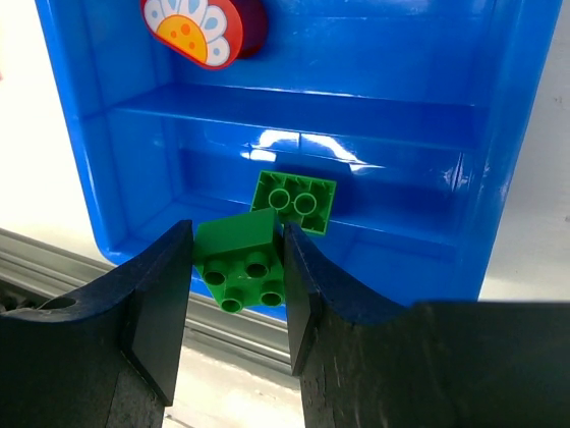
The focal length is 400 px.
<question>Moving the green brick @ <301, 199> horizontally to reach the blue tray @ <390, 84>: right or left?
(A) left
(B) right</question>
<answer>(B) right</answer>
<question>To get the blue tray @ <390, 84> onto the green brick @ <301, 199>, is the required image direction down or up?
(A) down
(B) up</question>
<answer>(A) down</answer>
<question>Would the gripper's fingertips pass the green brick @ <301, 199> on a forward move of 30 mm?
(A) No
(B) Yes</question>
<answer>(A) No</answer>
<question>Does the gripper undershoot the blue tray @ <390, 84> with its fingertips when it advances 40 mm in its pointing direction?
(A) No
(B) Yes</question>
<answer>(B) Yes</answer>
